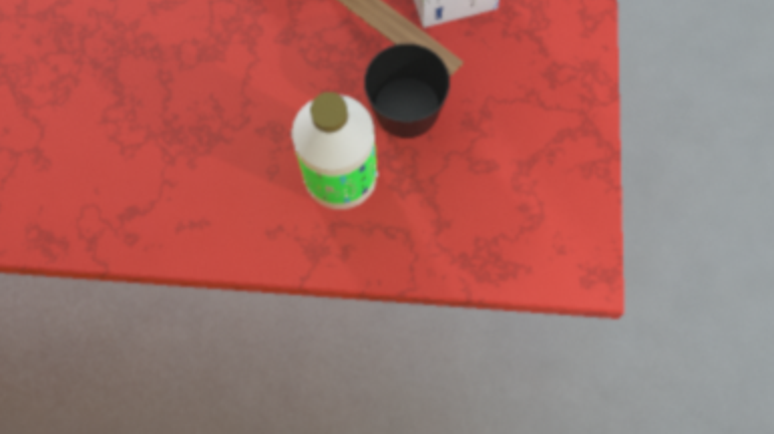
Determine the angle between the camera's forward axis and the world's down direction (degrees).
18
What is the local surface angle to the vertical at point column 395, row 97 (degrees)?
89
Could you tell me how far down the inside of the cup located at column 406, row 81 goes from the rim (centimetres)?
6
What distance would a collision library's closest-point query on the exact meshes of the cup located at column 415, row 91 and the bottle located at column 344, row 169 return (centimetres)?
2
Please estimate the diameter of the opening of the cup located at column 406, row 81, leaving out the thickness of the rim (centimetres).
7
